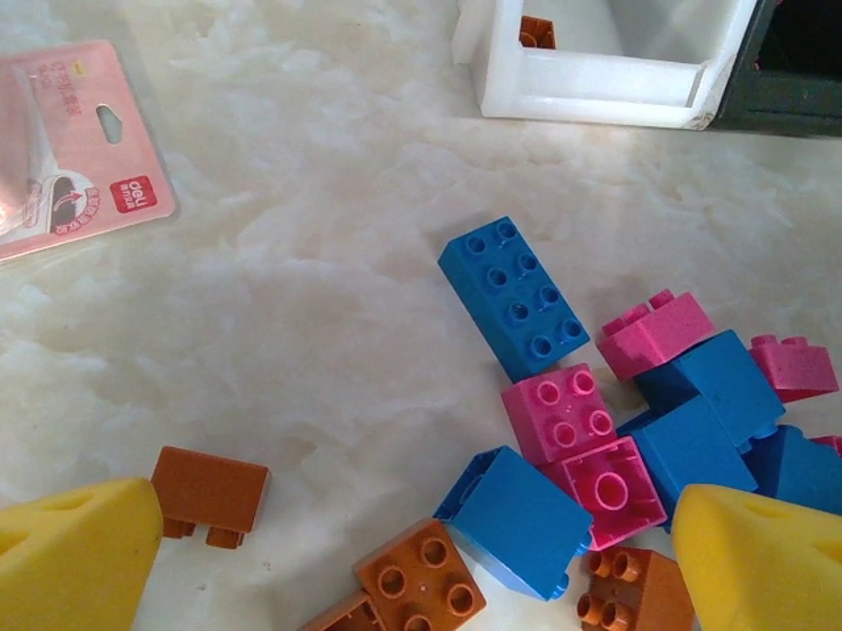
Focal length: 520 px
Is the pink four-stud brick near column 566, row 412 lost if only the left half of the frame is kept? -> yes
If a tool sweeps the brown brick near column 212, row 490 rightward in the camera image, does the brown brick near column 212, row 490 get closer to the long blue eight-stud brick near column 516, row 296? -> yes
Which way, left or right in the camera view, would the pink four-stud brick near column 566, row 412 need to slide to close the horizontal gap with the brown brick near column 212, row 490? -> left
